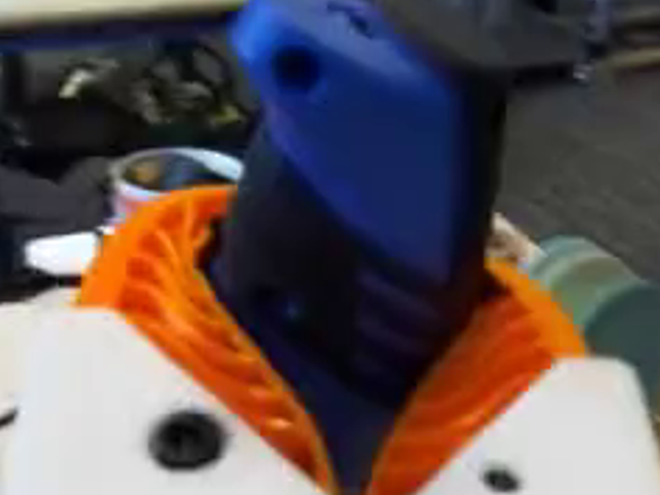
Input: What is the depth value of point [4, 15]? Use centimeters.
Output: 190.6 centimeters.
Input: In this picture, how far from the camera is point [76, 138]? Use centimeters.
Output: 277.1 centimeters.
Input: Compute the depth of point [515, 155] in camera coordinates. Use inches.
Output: 133.7 inches.
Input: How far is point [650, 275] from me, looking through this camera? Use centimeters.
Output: 273.0 centimeters.
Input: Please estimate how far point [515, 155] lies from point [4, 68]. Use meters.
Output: 1.641 meters.
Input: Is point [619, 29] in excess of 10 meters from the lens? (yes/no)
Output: No.
